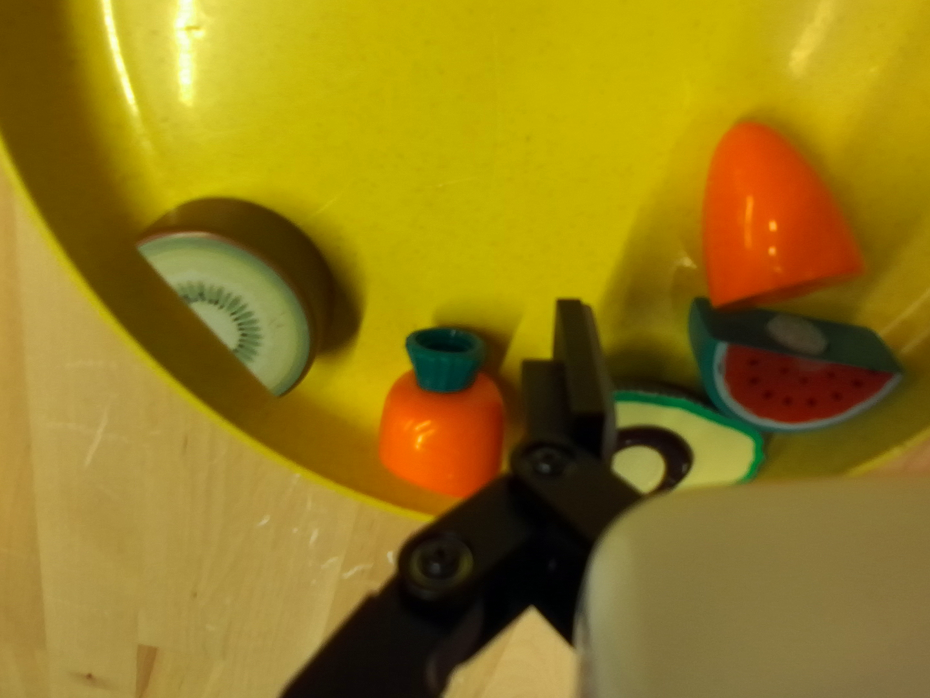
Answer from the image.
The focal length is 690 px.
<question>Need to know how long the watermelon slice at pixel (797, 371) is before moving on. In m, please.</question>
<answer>around 0.050 m</answer>
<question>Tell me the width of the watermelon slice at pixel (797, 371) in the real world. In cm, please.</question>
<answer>around 3.0 cm</answer>
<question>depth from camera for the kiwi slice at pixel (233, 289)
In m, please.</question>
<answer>around 0.162 m</answer>
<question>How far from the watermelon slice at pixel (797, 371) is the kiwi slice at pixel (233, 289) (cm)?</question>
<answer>around 13.9 cm</answer>
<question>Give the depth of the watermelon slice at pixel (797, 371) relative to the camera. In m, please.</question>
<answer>around 0.171 m</answer>
